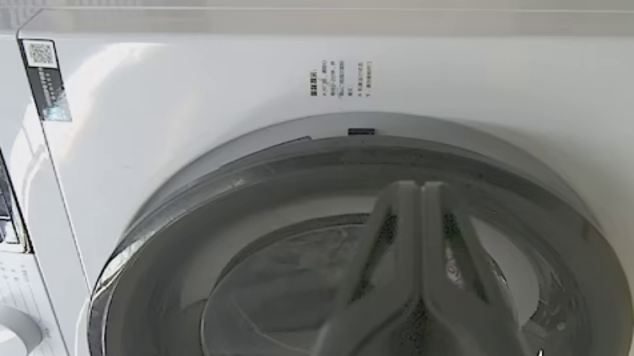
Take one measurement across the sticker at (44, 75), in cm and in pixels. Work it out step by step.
True size ≈ 6.0 cm
Edges: (36, 40), (56, 121)
Size in pixels = √((56 − 36)² + (121 − 40)²) = 83 px
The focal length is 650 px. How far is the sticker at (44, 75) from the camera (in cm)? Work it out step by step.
Depth = focal length × true size / size in pixels = 650 × 6.0 / 83 = 47.0 cm
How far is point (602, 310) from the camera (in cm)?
52.4
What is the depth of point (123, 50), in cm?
44.7
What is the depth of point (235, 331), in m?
0.579
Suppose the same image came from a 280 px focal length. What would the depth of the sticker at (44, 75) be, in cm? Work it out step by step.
Depth = focal length × true size / size in pixels = 280 × 6.0 / 83 = 20.2 cm
